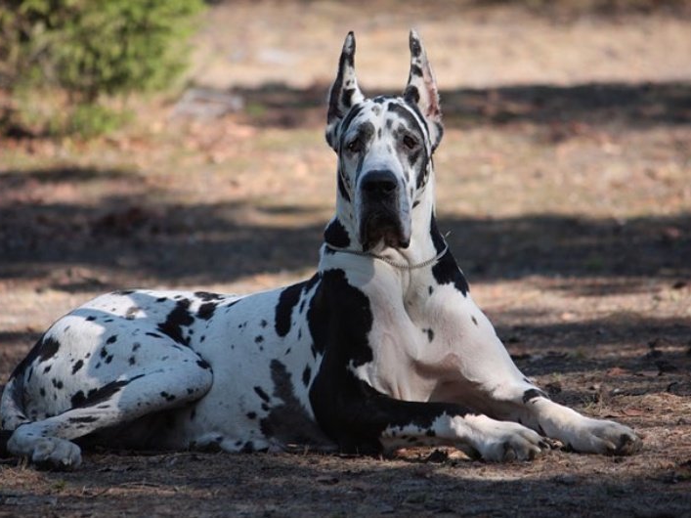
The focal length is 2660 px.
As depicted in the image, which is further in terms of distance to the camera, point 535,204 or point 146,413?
point 535,204

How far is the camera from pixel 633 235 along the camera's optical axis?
28.0m

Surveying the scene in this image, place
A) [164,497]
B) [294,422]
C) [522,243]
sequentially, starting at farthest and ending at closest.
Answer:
1. [522,243]
2. [294,422]
3. [164,497]

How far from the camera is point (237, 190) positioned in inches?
1298

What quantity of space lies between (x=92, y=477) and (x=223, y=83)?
1223 inches

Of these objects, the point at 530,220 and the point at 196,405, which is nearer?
the point at 196,405

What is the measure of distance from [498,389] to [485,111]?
2450 cm

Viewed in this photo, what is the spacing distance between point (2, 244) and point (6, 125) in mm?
6721

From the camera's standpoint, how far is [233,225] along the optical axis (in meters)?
30.7

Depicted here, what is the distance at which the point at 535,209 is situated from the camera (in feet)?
100.0

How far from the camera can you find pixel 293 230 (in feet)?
98.2

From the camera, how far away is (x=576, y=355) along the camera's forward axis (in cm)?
1817

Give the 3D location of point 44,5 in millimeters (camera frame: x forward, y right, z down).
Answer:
(33344, -3780, -3185)

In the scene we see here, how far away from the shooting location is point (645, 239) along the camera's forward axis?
90.5 feet

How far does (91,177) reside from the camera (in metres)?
33.8

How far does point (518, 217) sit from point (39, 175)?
6.99m

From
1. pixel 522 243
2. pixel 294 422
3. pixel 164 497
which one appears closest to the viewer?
pixel 164 497

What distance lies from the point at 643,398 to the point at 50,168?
2021cm

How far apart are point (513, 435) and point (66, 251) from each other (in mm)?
17286

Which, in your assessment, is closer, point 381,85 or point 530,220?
point 530,220

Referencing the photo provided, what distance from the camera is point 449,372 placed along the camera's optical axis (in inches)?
527

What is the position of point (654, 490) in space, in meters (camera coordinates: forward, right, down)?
(11.23, 1.31, 0.98)

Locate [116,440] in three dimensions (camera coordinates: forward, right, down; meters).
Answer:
(14.24, -1.23, 0.97)
